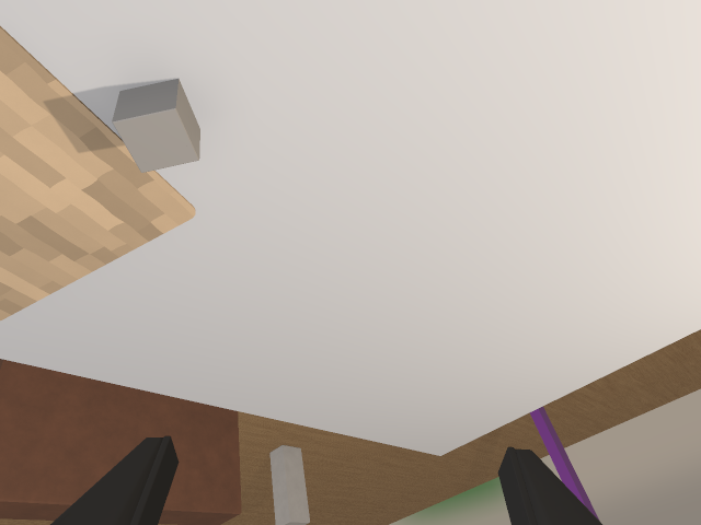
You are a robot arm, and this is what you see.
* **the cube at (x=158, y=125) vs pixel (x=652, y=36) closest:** the cube at (x=158, y=125)
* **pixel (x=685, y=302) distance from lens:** 642 millimetres
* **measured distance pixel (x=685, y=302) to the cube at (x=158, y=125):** 694 millimetres
